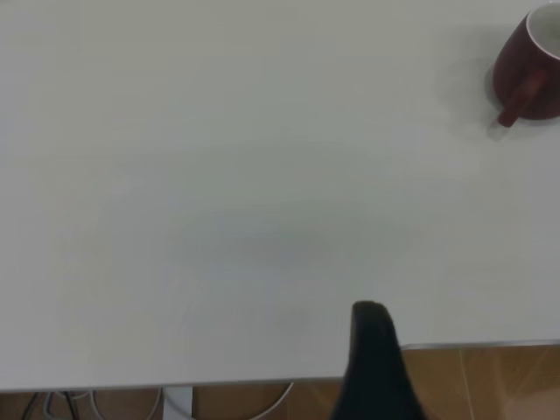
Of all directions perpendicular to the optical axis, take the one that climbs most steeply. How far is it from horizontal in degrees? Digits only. 25
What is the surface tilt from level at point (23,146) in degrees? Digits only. 0
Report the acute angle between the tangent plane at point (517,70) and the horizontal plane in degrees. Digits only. 85
